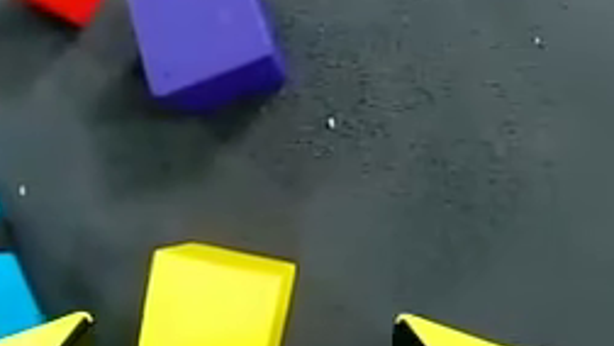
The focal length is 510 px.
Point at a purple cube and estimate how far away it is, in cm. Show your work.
Position in the image: (205, 28)
Edges: (140, 61), (267, 13)
Span in pixels = sqrt((267 - 140)**2 + (61 - 13)**2) = 136 px
Actual span ~ 3.3 cm
Depth = focal length * actual span / span in pixels = 510 * 3.3 / 136 = 12.4 cm
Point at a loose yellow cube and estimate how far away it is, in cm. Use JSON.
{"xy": [215, 320], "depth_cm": 11.1}
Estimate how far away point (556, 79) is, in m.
0.129
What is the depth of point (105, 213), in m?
0.152
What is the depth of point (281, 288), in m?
0.113
